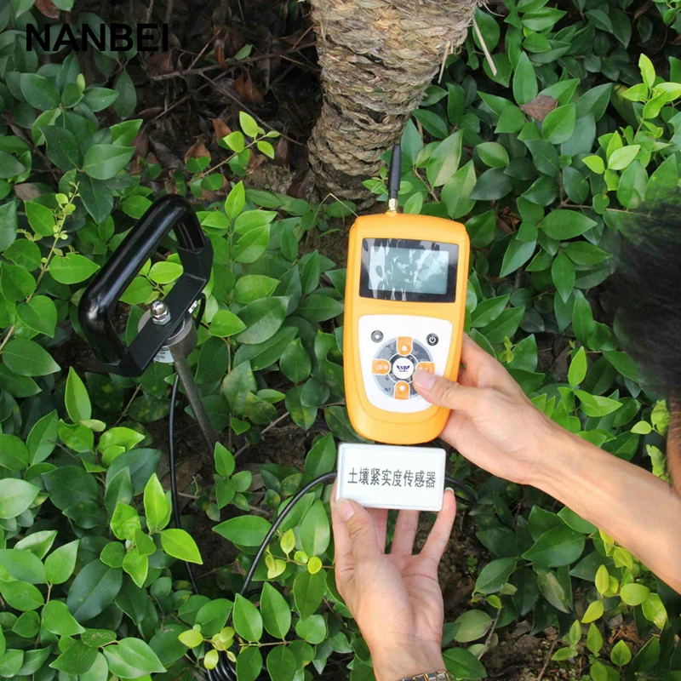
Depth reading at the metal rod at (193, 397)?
89.3 cm
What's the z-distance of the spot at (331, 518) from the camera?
92.6 cm
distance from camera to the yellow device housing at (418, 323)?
94.2 cm
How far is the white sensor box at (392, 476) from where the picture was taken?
91.4 cm
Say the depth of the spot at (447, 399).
90.0 cm
